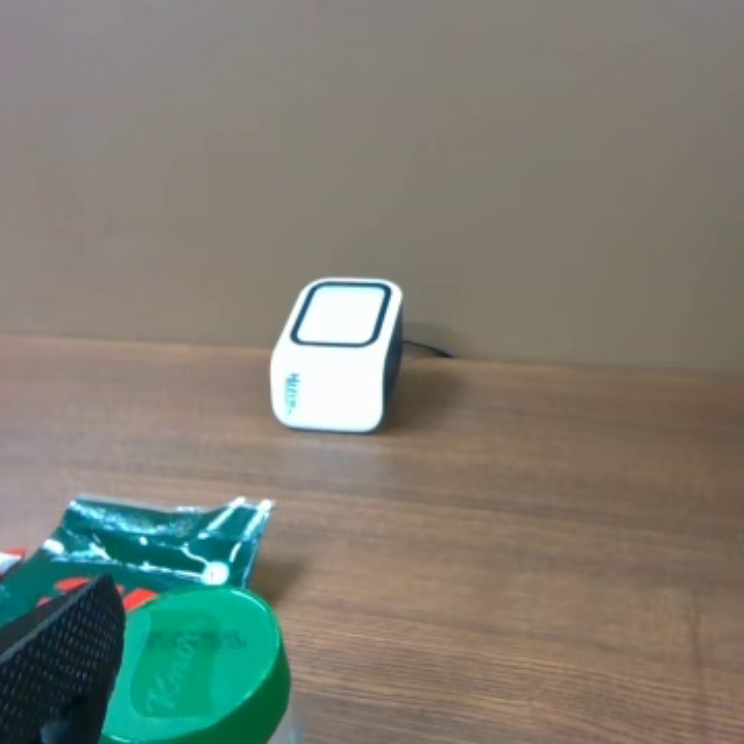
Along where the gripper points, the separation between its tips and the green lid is 3.2 inches.
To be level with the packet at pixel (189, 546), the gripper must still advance 8.6 inches.
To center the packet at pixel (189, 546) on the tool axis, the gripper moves 5.6 inches left and 6.6 inches down.
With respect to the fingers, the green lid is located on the left.
